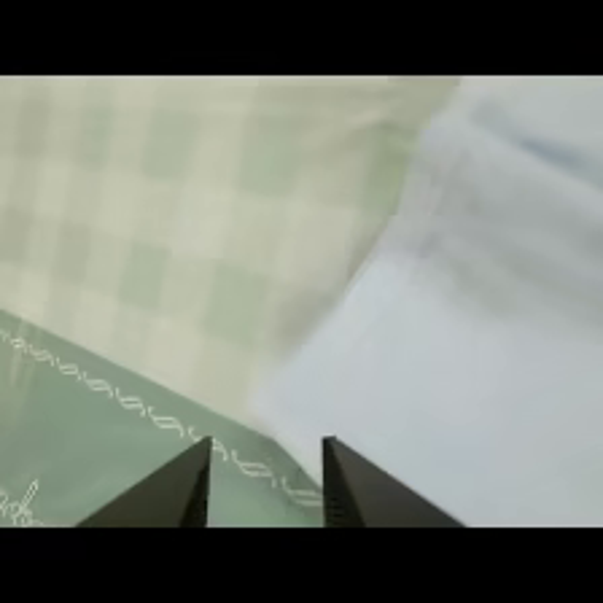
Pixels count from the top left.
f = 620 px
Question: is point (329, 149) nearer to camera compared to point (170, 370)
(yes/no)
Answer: yes

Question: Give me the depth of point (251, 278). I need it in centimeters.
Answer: 32.4 centimetres

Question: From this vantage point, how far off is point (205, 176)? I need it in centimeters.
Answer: 35.0 centimetres

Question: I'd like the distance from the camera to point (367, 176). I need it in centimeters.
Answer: 27.9 centimetres

